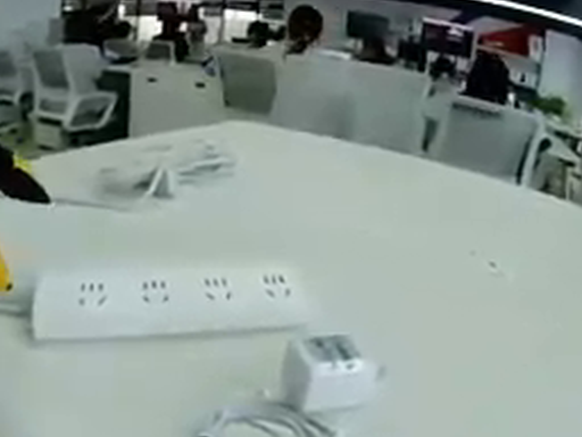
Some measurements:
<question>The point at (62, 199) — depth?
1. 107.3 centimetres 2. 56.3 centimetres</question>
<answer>2.</answer>
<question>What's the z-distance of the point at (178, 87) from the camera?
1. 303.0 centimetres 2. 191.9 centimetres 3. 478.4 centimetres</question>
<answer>1.</answer>
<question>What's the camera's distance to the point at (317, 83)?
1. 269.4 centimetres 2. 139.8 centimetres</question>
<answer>2.</answer>
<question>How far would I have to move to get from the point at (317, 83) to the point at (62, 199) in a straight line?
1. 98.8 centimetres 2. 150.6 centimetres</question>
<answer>1.</answer>
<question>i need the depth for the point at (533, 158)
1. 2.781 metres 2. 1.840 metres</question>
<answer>2.</answer>
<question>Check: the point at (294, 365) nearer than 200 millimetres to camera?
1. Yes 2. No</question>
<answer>2.</answer>
